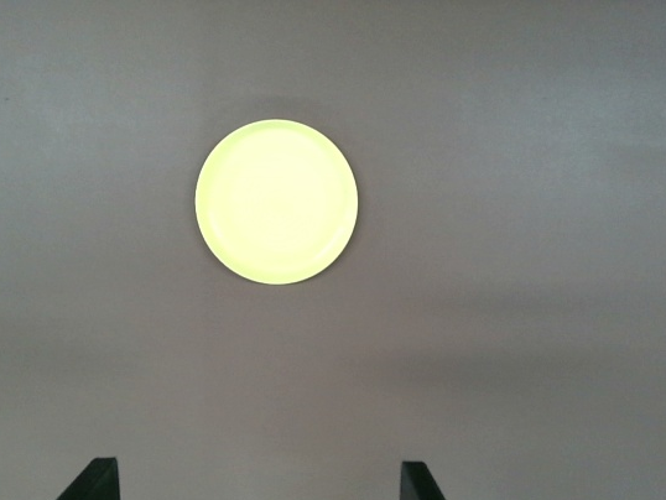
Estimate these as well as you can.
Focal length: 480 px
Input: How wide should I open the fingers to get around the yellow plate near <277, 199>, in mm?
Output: 187
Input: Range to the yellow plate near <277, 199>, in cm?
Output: 56.0
